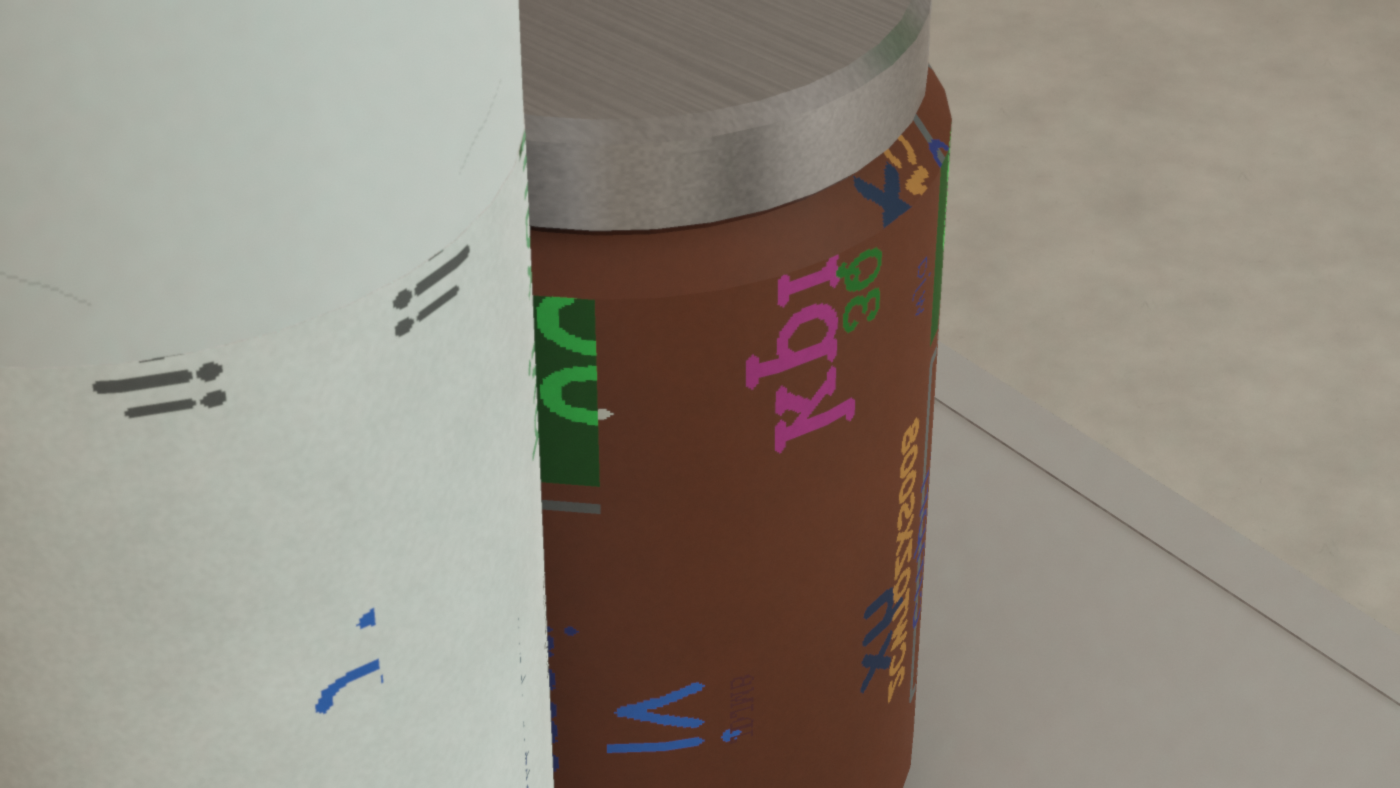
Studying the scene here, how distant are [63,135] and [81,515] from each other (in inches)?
1.46

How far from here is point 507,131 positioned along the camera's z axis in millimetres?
245

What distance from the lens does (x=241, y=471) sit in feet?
0.767

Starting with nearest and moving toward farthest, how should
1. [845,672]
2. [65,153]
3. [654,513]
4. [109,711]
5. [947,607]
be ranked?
[65,153], [109,711], [654,513], [845,672], [947,607]

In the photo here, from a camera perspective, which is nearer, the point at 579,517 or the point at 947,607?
the point at 579,517

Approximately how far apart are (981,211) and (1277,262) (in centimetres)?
17.4

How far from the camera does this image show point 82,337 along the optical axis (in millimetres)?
222

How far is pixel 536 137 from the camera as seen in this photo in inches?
11.74

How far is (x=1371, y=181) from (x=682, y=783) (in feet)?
4.496

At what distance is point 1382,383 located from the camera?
58.30 inches

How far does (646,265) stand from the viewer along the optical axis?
1.005ft

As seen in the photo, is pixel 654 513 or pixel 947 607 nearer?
pixel 654 513

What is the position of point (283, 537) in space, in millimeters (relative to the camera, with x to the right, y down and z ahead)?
(-36, 13, 240)

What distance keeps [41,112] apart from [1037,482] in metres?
0.270

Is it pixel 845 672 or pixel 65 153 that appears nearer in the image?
pixel 65 153

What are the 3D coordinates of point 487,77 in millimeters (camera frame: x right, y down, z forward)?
(-18, -27, 237)

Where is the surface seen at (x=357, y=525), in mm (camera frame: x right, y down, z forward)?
(-30, 12, 244)

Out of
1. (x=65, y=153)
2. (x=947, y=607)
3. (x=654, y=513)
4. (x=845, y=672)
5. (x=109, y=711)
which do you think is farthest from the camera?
(x=947, y=607)

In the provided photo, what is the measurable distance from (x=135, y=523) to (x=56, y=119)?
0.130 ft

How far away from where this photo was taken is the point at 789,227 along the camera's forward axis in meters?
0.311

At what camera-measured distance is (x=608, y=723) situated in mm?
343

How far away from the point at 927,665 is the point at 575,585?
103 millimetres

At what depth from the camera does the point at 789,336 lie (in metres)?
0.315
